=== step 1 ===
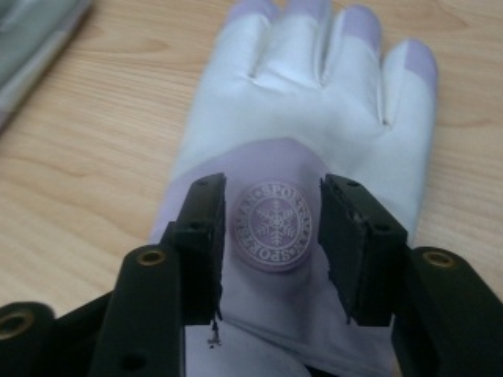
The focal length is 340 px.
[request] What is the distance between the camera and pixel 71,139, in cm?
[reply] 19
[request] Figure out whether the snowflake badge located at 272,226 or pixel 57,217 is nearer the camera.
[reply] snowflake badge located at 272,226
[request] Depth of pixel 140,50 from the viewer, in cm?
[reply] 21
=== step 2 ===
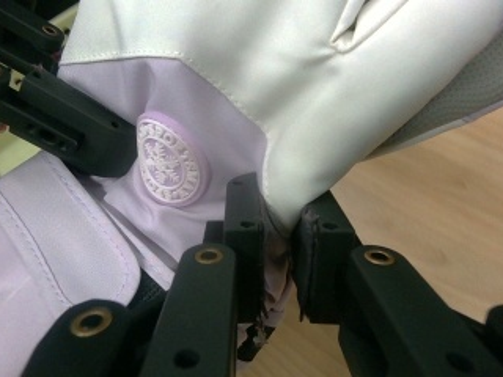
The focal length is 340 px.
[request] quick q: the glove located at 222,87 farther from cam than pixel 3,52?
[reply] No.
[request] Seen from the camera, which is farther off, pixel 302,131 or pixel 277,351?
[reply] pixel 277,351
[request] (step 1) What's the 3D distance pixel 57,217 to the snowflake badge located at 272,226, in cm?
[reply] 13
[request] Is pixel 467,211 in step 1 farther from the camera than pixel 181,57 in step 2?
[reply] Yes.
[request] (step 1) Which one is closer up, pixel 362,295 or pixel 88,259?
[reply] pixel 362,295
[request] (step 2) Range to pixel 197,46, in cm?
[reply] 8
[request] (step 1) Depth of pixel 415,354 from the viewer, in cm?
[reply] 6
